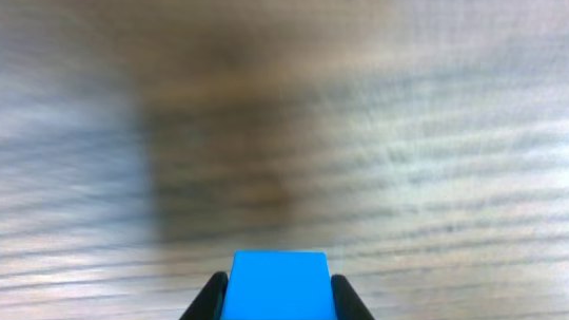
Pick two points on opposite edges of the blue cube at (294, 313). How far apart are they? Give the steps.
Actual size ≈ 2.5 cm
Endpoints: (222, 313), (334, 313)
Size in pixels = 334 - 222 = 112 px
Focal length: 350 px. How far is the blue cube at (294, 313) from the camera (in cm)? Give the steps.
Distance = focal length * actual size / size in pixels = 350 * 2.5 / 112 = 7.8 cm
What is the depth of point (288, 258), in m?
0.095
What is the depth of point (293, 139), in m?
0.108
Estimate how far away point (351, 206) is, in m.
0.118
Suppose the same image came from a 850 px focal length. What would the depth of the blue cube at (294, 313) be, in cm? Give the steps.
Distance = focal length * actual size / size in pixels = 850 * 2.5 / 112 = 19.0 cm
